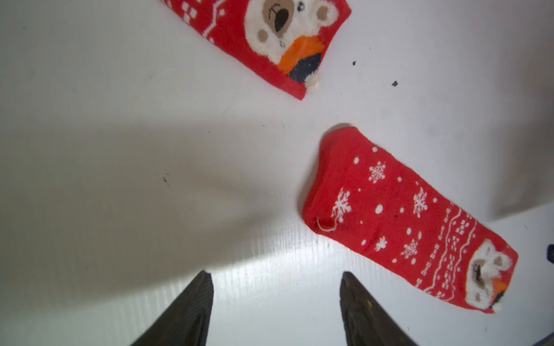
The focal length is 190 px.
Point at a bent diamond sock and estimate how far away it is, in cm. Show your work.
Position in the image: (372, 204)
Edges: (380, 264), (435, 190)
Span in pixels = sqrt((435 - 380)^2 + (264 - 190)^2) = 92 px
Actual span: about 8.1 cm
Distance = focal length * actual span / span in pixels = 190 * 8.1 / 92 = 16.7 cm
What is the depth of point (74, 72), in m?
0.103
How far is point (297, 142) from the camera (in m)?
0.140
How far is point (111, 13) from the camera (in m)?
0.106
